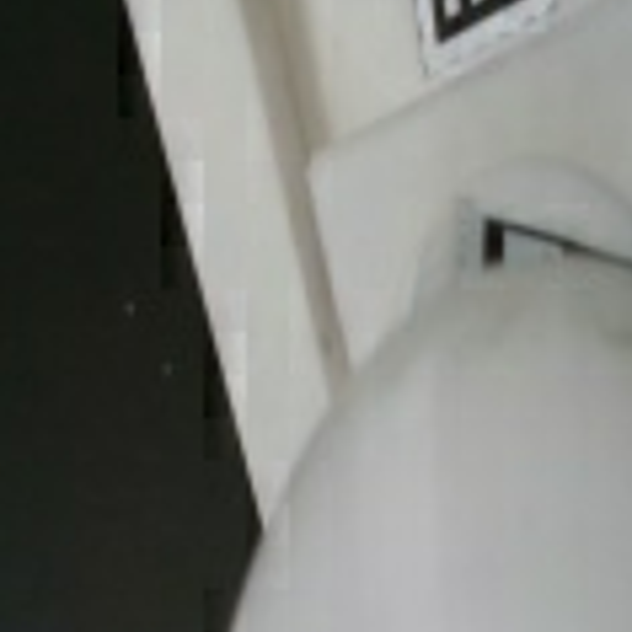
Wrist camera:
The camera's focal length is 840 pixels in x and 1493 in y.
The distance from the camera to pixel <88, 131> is 20.6cm.
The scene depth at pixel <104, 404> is 22.2cm.
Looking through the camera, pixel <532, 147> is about 12.3cm away.
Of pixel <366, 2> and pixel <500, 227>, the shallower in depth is pixel <500, 227>.
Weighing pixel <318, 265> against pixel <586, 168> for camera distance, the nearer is pixel <586, 168>.
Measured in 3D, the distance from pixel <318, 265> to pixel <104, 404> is 7.4cm.
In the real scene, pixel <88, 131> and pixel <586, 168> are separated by 12.5cm, point to point.
